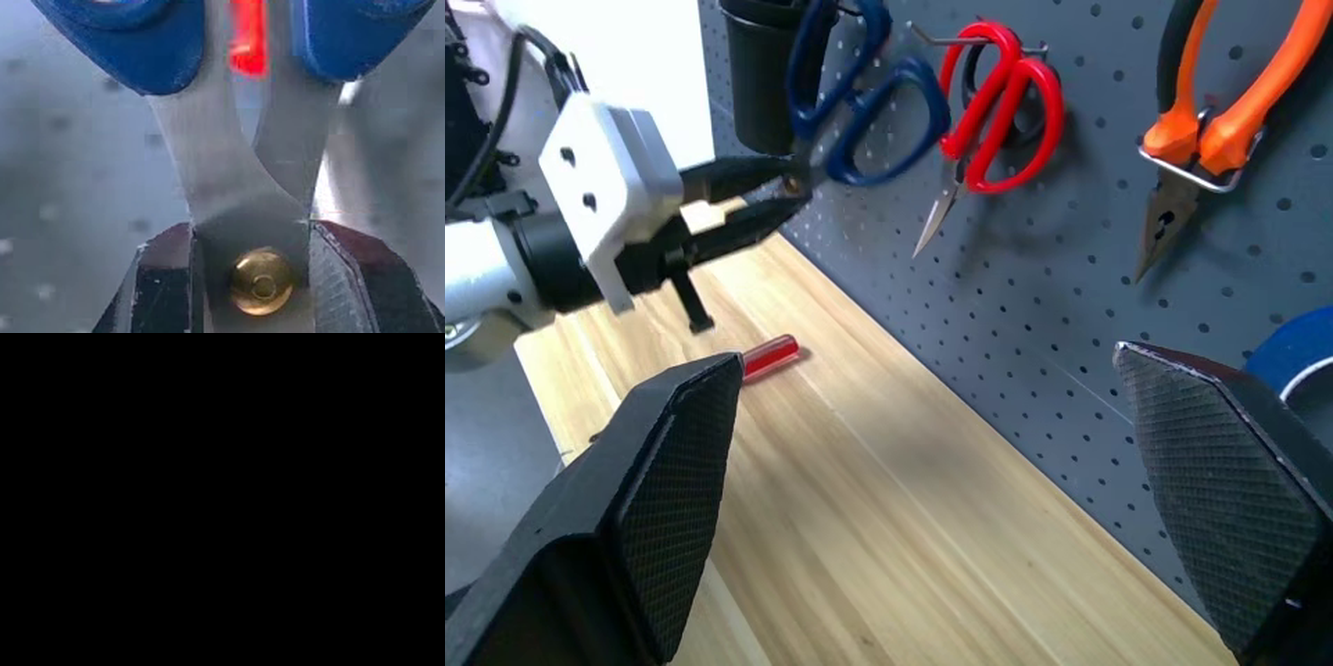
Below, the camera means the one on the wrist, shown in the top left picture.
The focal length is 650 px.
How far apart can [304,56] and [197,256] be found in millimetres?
32

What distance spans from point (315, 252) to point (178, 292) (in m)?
0.029

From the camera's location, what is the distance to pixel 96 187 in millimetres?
228

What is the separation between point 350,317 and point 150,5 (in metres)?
0.046

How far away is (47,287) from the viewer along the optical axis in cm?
24.0

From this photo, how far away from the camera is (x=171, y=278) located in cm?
8.0

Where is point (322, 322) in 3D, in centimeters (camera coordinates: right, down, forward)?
(1.4, 2.2, 9.2)

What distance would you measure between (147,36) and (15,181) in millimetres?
156

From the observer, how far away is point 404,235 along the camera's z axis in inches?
9.70

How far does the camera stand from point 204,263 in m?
0.100

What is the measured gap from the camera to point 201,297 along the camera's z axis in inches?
3.29

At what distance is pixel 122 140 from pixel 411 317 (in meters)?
0.163

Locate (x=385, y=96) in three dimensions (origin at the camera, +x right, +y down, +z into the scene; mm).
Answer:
(55, -24, 226)

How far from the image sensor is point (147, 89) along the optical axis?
0.087 m

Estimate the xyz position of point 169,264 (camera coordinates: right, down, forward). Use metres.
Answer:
(-0.007, 0.013, 0.084)

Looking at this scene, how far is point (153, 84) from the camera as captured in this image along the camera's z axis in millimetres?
87

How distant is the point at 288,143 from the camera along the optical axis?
9.6 cm
